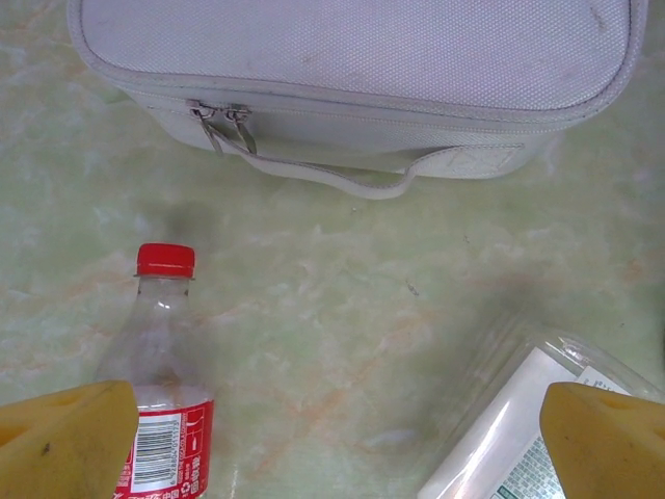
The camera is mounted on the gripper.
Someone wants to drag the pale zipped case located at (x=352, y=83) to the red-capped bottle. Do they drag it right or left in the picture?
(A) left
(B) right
(A) left
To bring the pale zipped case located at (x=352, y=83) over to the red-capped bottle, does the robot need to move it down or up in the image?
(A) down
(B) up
(A) down
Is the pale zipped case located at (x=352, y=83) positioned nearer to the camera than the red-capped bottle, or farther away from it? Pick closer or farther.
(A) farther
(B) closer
(B) closer
